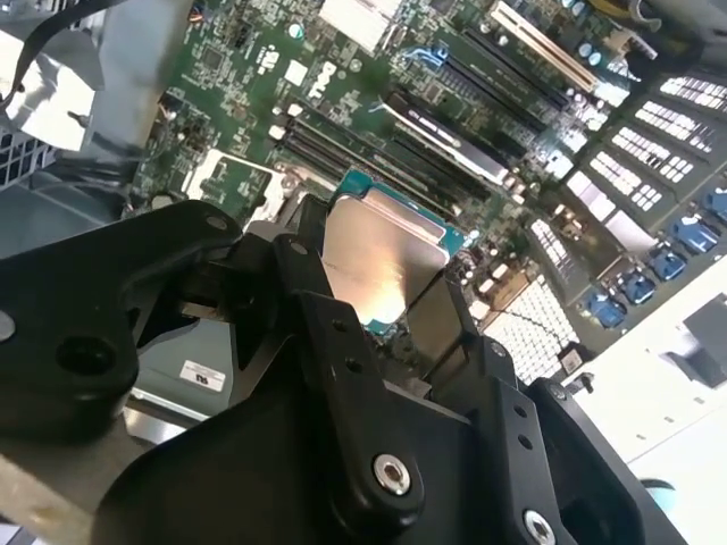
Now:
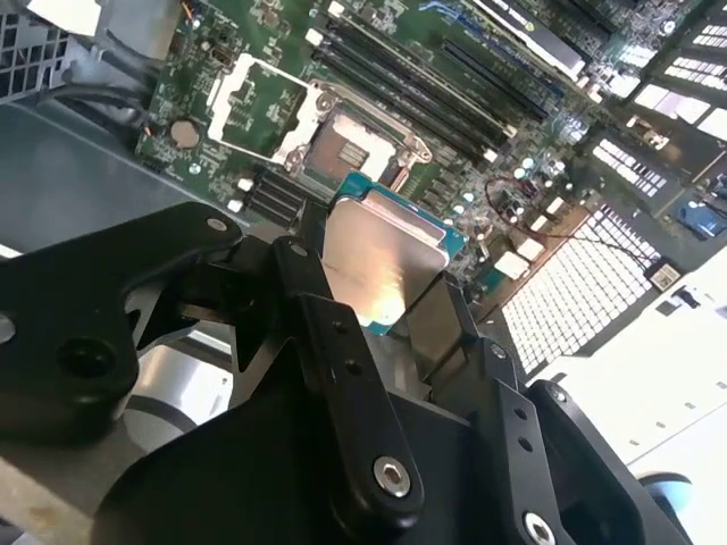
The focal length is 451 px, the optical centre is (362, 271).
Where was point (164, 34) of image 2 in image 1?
[144, 122]
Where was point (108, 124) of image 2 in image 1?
[95, 193]
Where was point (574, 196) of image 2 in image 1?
[519, 261]
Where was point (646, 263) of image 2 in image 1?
[561, 344]
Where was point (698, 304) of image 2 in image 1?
[592, 390]
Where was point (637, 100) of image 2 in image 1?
[569, 184]
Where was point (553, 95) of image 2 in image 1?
hidden
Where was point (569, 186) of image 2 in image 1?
[513, 255]
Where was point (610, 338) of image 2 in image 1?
hidden
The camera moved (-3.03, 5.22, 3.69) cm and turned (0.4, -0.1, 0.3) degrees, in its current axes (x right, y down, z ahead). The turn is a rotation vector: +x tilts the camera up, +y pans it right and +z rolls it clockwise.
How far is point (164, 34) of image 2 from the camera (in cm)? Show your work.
Match in image 1: (144, 122)
Lens distortion: small
With the camera's turn undone = (144, 122) rotated by (-0.4, 0.1, -0.3) degrees = (145, 127)
Shift in y = 127 - 34 = 93 px
Pixels from centre = 127 - 271 = -144 px
Depth = (focal length * move down - pixels from centre * move ahead) / shift = (451 * 5.22 - (-144) * 3.69) / 93 = (2354.22 - (-531.36)) / 93 = 2885.58 / 93 = 31.0 cm
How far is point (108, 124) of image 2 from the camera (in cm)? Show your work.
Match in image 1: (95, 193)
Lens distortion: small
With the camera's turn undone = (95, 193) rotated by (-0.4, 0.1, -0.3) degrees = (96, 198)
Shift in y = 198 - 124 = 74 px
Pixels from centre = 198 - 271 = -73 px
Depth = (focal length * move down - pixels from centre * move ahead) / shift = (451 * 5.22 - (-73) * 3.69) / 74 = (2354.22 - (-269.37)) / 74 = 2623.59 / 74 = 35.5 cm
